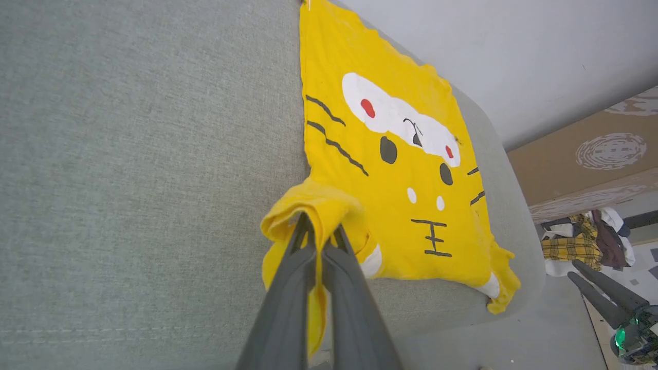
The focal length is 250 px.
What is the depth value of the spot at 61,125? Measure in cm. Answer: 14.4cm.
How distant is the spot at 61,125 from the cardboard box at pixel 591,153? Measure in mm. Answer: 1291mm.
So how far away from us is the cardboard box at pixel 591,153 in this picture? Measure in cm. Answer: 84.6cm.
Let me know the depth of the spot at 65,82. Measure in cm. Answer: 15.0cm.
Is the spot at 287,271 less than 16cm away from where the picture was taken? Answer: Yep.
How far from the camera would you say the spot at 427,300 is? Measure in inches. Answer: 11.6in.
